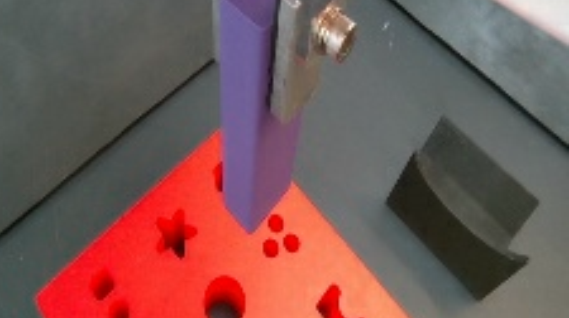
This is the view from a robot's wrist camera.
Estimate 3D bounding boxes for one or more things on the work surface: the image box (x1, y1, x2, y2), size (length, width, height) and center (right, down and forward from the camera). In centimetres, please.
1. black curved block: [387, 119, 539, 300]; [11.8, 10.8, 6.4]; [19.3, 2.7, 44.9] cm

